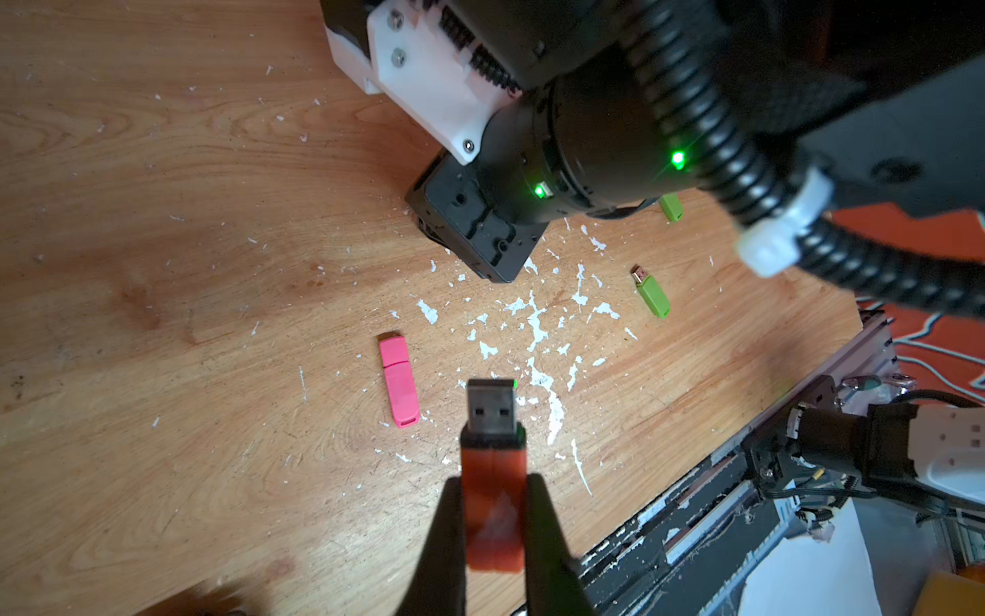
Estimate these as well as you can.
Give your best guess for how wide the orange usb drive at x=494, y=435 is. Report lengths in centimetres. 1.6 centimetres
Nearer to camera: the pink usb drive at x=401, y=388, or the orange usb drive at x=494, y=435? The orange usb drive
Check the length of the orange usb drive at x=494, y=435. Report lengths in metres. 0.043 metres
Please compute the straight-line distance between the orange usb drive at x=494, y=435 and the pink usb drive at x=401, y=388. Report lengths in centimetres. 17.5 centimetres
